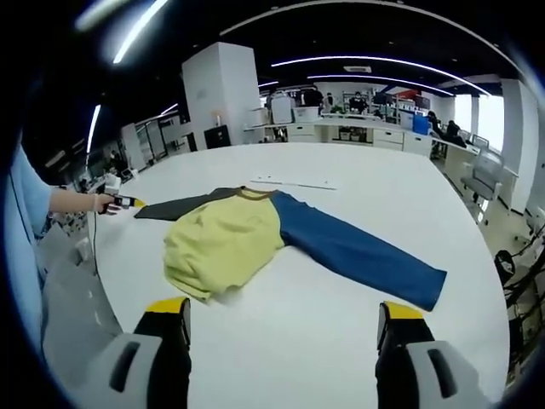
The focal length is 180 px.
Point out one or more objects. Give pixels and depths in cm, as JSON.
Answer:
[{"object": "wide white tabletop", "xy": [341, 332], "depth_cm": 18.1}, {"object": "garment", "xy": [255, 239], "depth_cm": 34.0}]

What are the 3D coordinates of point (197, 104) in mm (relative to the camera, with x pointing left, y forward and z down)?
(1518, 2493, -2062)

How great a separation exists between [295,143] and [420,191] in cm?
80.1

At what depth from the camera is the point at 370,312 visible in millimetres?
195

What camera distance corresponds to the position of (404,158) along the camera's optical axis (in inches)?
27.07

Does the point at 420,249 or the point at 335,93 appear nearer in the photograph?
the point at 420,249

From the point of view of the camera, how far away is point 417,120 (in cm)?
157.5

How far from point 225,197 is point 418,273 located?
50.9cm

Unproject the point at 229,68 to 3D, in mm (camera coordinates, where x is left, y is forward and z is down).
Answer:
(861, 2106, -2488)

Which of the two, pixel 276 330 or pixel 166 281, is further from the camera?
pixel 166 281

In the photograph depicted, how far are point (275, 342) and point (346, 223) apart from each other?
10.22 inches

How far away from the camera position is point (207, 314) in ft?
0.724

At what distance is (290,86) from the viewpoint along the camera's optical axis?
494.7cm

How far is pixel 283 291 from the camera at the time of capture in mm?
246

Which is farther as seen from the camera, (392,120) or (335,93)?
(335,93)

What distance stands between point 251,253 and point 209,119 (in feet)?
10.204

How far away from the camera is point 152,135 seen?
4.491 m

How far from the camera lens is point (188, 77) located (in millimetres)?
2204
